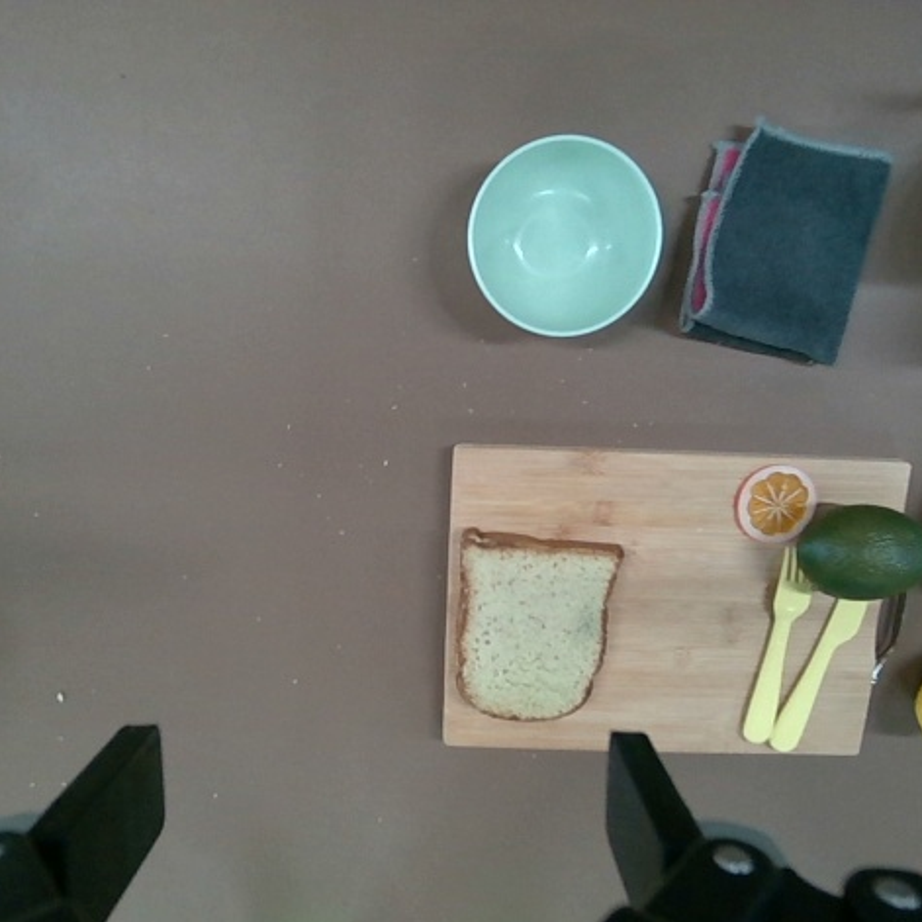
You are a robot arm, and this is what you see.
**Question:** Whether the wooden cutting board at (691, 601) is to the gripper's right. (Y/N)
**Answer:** Y

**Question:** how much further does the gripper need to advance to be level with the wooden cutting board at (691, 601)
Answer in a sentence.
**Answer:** The axial distance from the jaws to the wooden cutting board at (691, 601) is 39.0 cm.

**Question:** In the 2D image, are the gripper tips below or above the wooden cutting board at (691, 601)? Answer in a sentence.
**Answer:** In the 2D image, the gripper tips are below the wooden cutting board at (691, 601).

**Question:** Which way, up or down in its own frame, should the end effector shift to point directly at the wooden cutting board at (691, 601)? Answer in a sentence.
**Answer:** To aim directly at the wooden cutting board at (691, 601), the end effector must shift, in its own frame, down.

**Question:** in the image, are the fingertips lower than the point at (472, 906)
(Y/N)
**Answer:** N.

